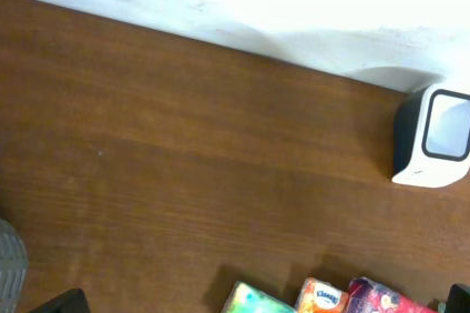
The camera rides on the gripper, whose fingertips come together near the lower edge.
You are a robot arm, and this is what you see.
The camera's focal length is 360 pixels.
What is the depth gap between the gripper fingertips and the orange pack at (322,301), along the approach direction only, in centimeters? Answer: 24.5 centimeters
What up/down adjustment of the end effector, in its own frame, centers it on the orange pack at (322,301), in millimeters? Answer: Down: 241 millimeters
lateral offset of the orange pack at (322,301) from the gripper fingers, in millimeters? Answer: Right: 60 millimeters
